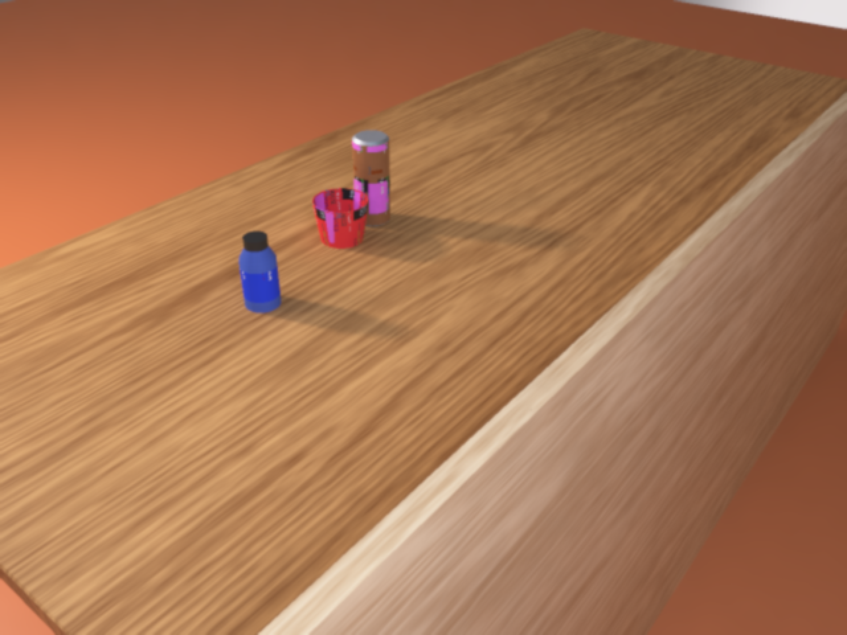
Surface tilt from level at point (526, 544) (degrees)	90
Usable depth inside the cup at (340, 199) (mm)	58
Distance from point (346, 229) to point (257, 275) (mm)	188
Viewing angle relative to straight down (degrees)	56
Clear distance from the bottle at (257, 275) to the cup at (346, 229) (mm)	131
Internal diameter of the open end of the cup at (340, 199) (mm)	76
